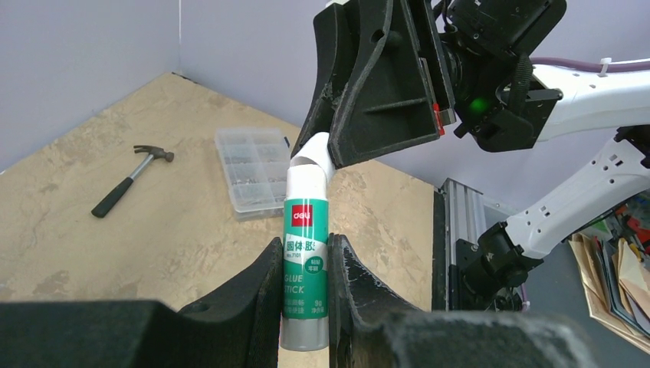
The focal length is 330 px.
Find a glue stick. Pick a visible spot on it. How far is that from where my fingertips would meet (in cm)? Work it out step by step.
Where the fingertips would meet: at (312, 241), depth ~ 14.8 cm
Glue stick: at (303, 333), depth ~ 11.9 cm
Forward = object depth - fingertip depth = 11.9 - 14.8 = -2.9 cm
Right of the fingertips ~ -0.2 cm
Down from the fingertips ~ 2.9 cm
Straight-line distance = sqrt(forward**2 + right**2 + down**2) = sqrt((-2.9)**2 + (-0.2)**2 + 2.9**2) = 4.1 cm
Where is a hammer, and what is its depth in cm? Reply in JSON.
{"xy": [156, 152], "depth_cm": 59.0}
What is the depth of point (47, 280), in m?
0.409
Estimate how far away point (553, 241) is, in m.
0.489
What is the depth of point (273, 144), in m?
0.661
